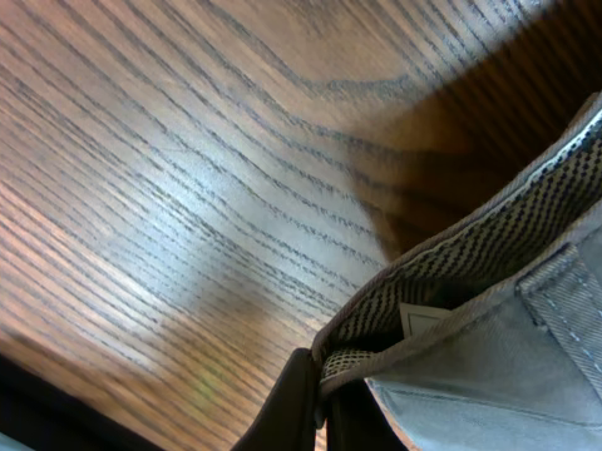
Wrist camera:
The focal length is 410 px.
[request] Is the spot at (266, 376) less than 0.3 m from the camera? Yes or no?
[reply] Yes
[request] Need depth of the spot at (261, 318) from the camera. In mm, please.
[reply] ~162 mm
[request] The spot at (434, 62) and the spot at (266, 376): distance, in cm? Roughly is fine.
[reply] ~14 cm
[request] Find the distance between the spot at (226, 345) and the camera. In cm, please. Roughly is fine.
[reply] ~17 cm
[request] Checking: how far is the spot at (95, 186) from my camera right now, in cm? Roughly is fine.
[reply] ~14 cm
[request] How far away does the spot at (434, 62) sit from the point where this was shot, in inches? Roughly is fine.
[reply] ~4 in
